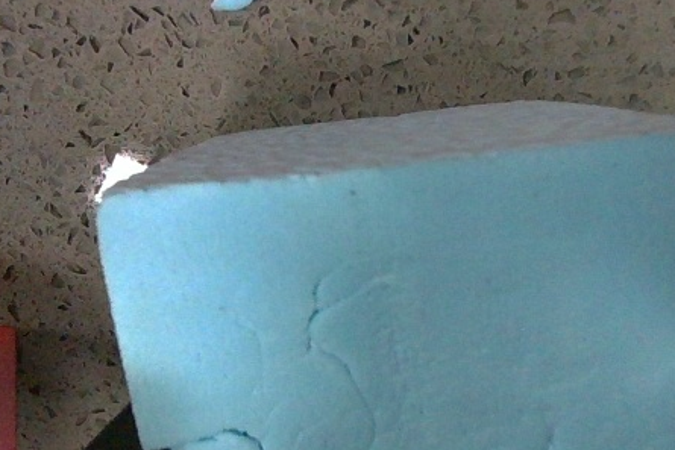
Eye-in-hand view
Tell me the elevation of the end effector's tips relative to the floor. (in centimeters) about 1.8 centimeters
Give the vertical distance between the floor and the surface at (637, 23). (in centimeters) about 0.0 centimeters
